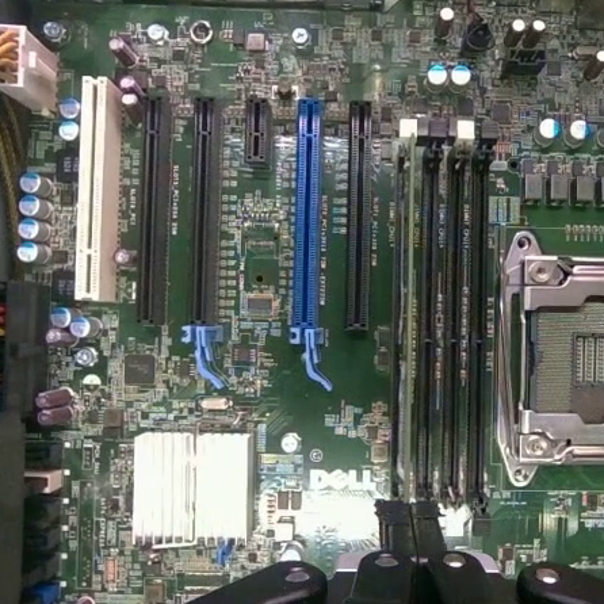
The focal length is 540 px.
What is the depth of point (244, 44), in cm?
21.7
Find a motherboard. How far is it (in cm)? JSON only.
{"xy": [461, 249], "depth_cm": 21.7}
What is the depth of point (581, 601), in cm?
8.7
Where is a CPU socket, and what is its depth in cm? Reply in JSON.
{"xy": [593, 385], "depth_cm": 21.5}
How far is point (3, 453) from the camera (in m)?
0.18
